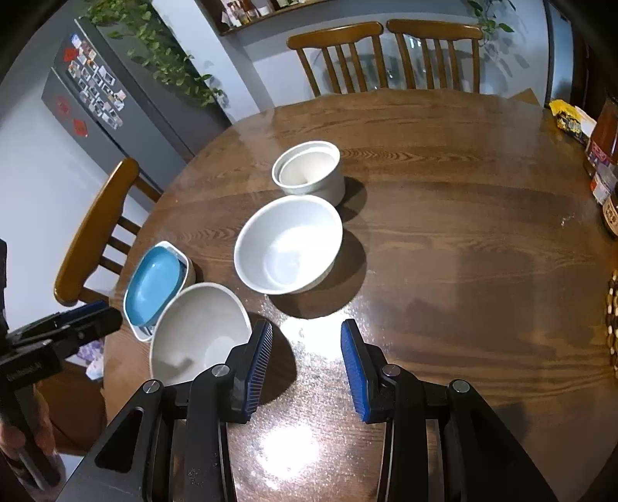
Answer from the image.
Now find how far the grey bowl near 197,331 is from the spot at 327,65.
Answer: 117.8 cm
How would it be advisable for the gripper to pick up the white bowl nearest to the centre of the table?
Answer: Grasp it gently by the rim.
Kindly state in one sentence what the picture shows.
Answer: The picture shows a black gripper with blue finger pads positioned over a wooden dining table on which several dishes have been placed.
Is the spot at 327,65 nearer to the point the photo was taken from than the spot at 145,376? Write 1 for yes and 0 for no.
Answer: 0
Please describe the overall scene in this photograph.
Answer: A dark brown wooden table holds several white bowls and a blue dish resting in a white container, with a robotic gripper in the foreground. Wooden chairs surround the table, and bottles and a yellow packet sit near its right edge. In the background, a grey refrigerator bears photographs and red decorations, with a trailing green plant above it.
